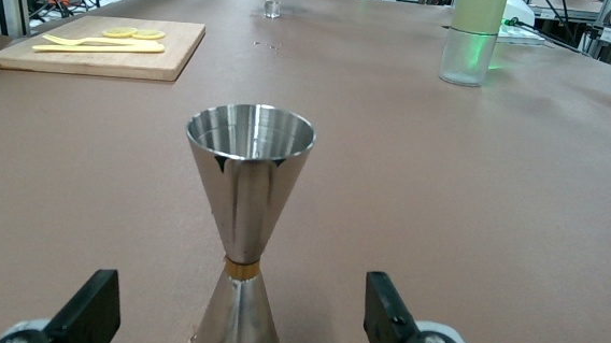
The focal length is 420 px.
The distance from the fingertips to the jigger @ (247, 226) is 26 mm.
